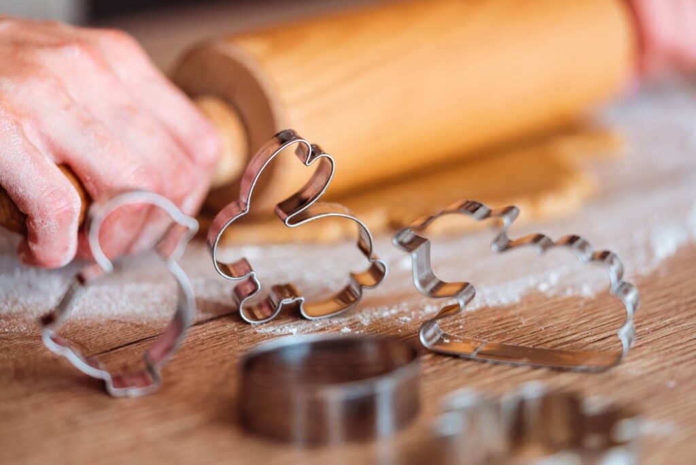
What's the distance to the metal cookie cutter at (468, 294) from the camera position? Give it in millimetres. 376 millimetres
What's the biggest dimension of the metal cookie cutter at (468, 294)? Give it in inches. 3.0 inches
